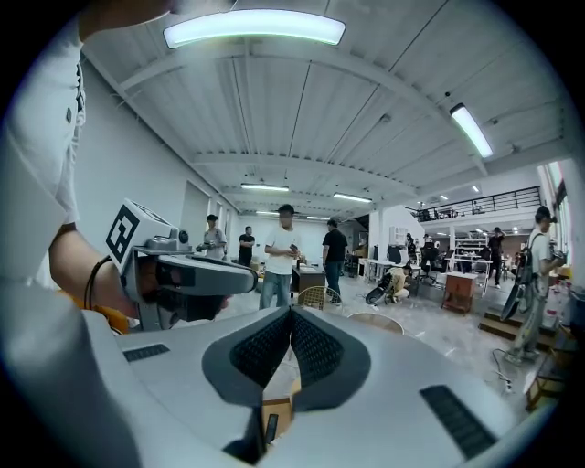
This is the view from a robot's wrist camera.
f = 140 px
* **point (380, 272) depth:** 4.00 metres.
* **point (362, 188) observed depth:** 3.55 metres.
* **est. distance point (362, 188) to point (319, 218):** 2.22 metres.
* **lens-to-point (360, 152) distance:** 2.07 metres.
